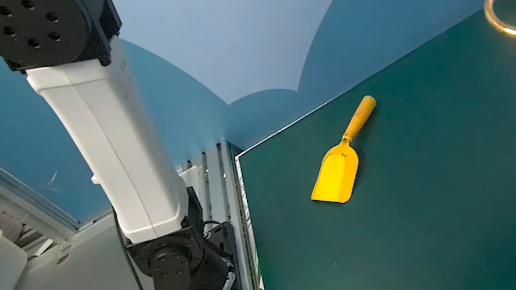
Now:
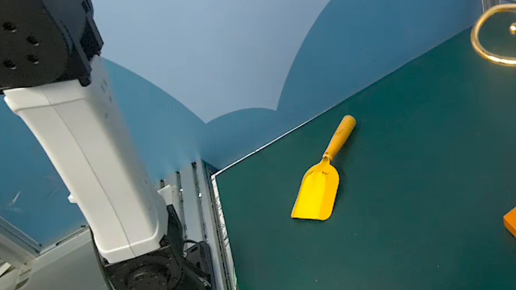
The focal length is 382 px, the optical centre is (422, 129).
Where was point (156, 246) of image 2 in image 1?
[178, 227]
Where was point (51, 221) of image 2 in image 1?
[87, 199]
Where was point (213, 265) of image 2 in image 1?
[236, 246]
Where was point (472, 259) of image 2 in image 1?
[494, 246]
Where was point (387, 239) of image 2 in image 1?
[407, 224]
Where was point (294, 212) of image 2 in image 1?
[314, 194]
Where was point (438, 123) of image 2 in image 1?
[461, 103]
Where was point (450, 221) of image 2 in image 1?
[472, 206]
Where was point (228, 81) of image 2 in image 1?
[248, 62]
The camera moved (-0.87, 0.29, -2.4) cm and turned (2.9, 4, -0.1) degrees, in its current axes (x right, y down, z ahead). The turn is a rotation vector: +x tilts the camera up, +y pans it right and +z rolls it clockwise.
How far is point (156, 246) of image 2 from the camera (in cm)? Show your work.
Same point in image 1: (178, 227)
Lens distortion: small, but non-square pixels can throw off triangulation
Estimated depth ~ 43.5 cm
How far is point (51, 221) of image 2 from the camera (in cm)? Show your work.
Same point in image 1: (87, 199)
Lens distortion: small, but non-square pixels can throw off triangulation
Estimated depth ~ 68.3 cm
